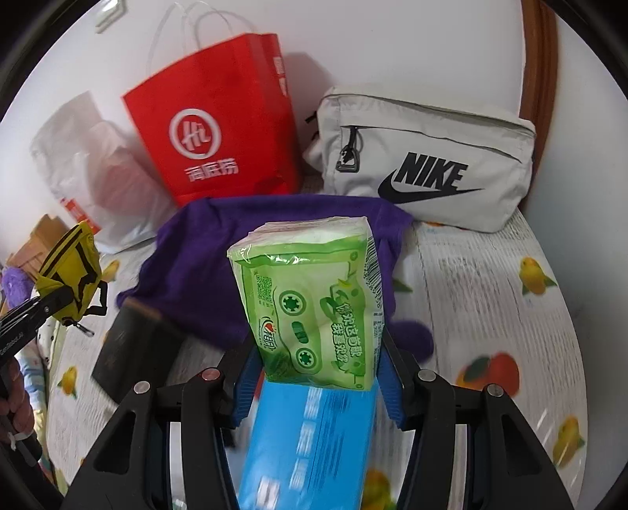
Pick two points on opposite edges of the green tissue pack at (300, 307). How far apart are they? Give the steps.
Physical size ≈ 5.3 cm
Endpoints: (245, 312), (382, 301)
Size in the image = √((382 - 245)² + (312 - 301)²) = 137 px
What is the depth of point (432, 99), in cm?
22.9
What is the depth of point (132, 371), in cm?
17.6
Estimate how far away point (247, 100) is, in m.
0.236
